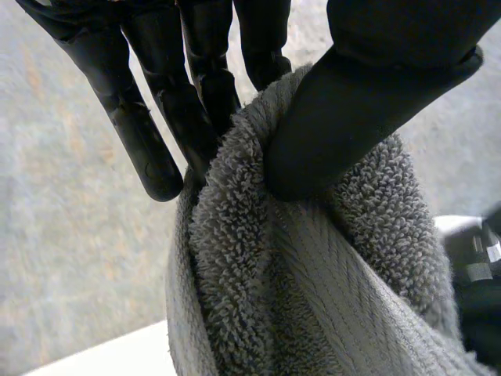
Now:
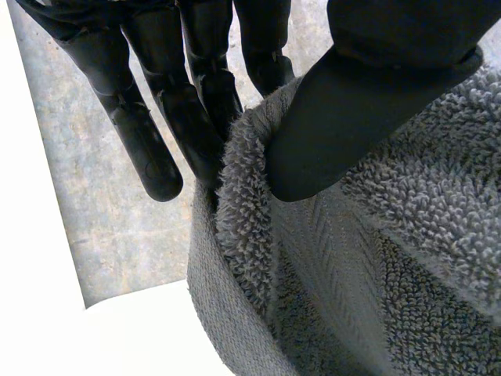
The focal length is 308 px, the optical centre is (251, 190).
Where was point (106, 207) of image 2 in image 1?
[20, 276]
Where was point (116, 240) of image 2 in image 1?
[33, 310]
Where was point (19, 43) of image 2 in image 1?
out of view
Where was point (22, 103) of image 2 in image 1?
out of view
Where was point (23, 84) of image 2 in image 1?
out of view
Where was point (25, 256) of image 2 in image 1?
out of view
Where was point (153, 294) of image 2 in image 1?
[77, 361]
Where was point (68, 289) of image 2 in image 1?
out of view
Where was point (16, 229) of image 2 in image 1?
out of view
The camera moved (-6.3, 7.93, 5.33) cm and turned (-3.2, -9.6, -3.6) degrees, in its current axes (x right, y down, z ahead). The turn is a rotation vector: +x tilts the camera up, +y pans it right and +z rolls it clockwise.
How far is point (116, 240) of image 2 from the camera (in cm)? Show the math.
Match in image 1: (33, 310)
Lens distortion: small
Corrected for the turn = (33, 310) rotated by (3.2, 9.6, 3.6) degrees = (100, 270)
Shift in y = 270 - 240 = 30 px
Pixels from centre = 270 - 190 = 80 px
Depth = (focal length × move down - pixels from centre × move ahead) / shift = (308 × 7.93 - 80 × 5.33) / 30 = (2442.44 - 426.4) / 30 = 2016.04 / 30 = 67.2 cm
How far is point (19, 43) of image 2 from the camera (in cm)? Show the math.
Match in image 1: out of view, so can't triangulate
Depth ≈ 62.2 cm
